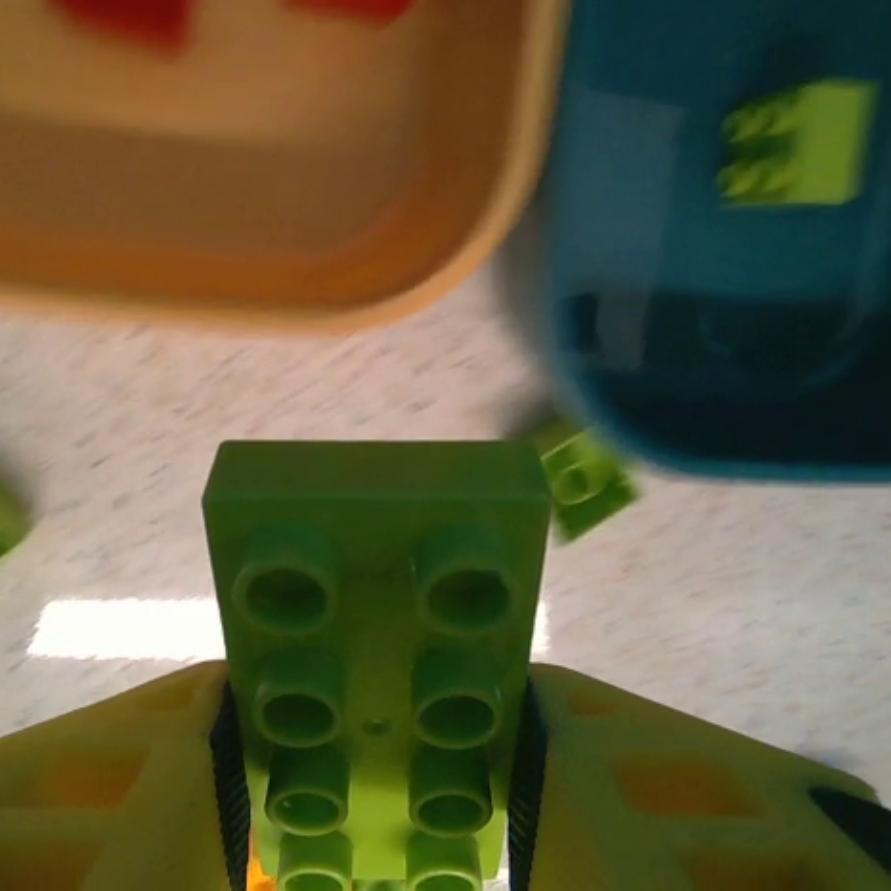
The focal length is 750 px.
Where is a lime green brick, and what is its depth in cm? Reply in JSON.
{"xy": [796, 144], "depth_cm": 21.0}
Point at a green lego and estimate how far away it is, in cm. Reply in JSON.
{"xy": [375, 566], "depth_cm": 6.7}
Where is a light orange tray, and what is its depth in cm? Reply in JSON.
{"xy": [316, 169], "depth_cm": 21.7}
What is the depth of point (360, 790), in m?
0.082
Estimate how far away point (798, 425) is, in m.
0.232
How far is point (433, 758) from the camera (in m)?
0.078
